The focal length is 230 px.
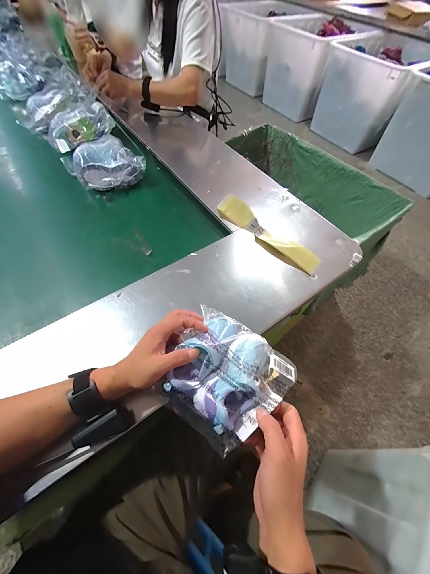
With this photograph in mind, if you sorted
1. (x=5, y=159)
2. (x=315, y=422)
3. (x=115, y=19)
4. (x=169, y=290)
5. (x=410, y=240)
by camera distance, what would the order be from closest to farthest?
(x=169, y=290)
(x=5, y=159)
(x=315, y=422)
(x=115, y=19)
(x=410, y=240)

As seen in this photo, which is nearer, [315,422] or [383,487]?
[383,487]

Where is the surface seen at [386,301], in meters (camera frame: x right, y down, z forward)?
(1.007, 0.084, 1.326)

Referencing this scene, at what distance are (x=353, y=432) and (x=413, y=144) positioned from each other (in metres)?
2.161

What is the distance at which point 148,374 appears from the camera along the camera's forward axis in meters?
0.309

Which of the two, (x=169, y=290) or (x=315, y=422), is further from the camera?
(x=315, y=422)

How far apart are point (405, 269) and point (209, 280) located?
157.9 centimetres

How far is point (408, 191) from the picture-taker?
6.219ft

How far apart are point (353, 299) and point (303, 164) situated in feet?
2.632

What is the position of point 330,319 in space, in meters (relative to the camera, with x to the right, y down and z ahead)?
(0.638, 0.179, 1.243)

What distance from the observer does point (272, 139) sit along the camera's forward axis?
115.5 cm

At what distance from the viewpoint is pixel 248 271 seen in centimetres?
52.0

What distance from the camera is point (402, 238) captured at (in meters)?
1.605

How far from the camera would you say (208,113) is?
1.139m

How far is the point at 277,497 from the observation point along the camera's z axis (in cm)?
24.4

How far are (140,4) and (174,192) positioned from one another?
3.794 ft

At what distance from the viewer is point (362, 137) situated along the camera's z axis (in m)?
2.090

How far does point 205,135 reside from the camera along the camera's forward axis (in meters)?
1.023

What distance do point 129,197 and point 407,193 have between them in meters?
2.294

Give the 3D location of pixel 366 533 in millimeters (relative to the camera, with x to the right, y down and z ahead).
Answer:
(334, 545, 499)

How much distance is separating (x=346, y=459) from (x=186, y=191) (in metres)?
1.029

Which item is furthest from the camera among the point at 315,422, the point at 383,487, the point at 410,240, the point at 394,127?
the point at 394,127
